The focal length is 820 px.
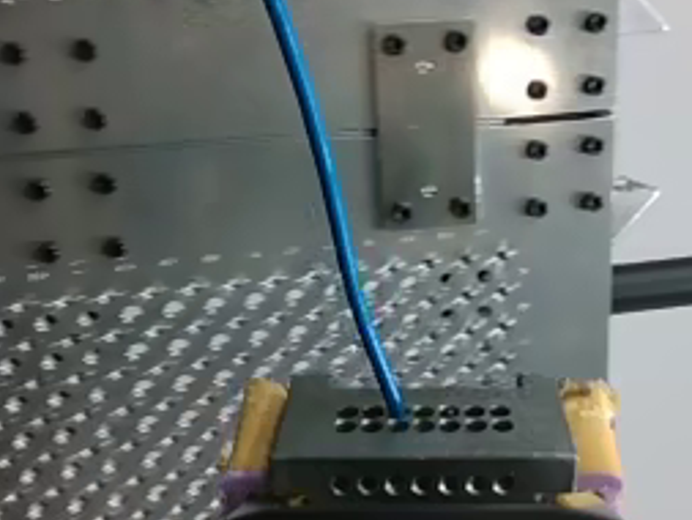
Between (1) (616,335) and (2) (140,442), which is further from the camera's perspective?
(1) (616,335)

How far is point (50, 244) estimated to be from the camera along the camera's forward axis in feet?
1.330

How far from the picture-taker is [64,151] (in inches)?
15.68

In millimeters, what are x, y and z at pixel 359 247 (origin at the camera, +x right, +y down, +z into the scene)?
(7, -6, 422)

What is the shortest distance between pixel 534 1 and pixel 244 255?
0.189m

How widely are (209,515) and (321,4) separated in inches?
10.67

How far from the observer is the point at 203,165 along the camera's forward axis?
15.91 inches

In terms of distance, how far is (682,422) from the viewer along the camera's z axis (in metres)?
0.514

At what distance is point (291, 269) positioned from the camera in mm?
421

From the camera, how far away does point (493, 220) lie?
424 millimetres

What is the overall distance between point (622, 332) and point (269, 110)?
0.843 ft

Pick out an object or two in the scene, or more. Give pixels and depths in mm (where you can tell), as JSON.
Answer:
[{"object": "black connector", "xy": [422, 461]}, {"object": "perforated table", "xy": [39, 351], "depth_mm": 418}, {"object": "small screwed-on metal plate", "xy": [422, 127], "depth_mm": 406}, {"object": "blue cable", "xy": [321, 146]}]

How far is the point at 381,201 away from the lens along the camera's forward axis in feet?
1.356

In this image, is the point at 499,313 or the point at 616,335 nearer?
the point at 499,313

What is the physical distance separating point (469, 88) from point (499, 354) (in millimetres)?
143

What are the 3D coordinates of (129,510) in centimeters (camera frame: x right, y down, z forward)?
(-11.4, 13.3, 44.4)

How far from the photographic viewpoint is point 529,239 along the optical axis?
428mm

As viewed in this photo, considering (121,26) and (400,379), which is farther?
(400,379)
